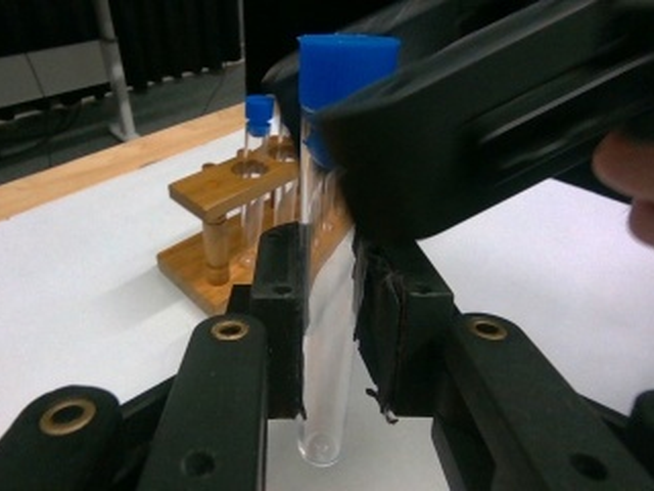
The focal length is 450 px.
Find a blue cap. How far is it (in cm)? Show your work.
Location: (346, 60)
Edge pixels: (301, 72), (391, 72)
Apparent span = 391 - 301 = 90 px
Real span ≈ 1.2 cm
Depth = focal length * real span / apparent span = 450 * 1.2 / 90 = 6.0 cm
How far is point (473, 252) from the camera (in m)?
0.34
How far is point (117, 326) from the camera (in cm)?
27.8
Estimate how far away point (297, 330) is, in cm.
7.7
